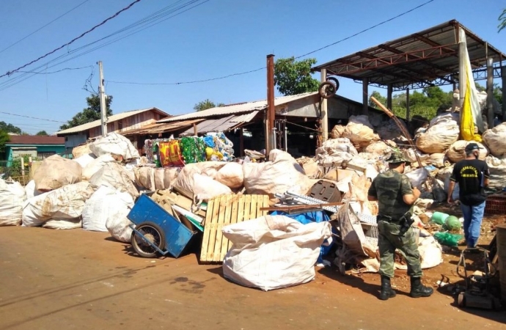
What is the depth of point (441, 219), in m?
6.834
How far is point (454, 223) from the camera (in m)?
6.520
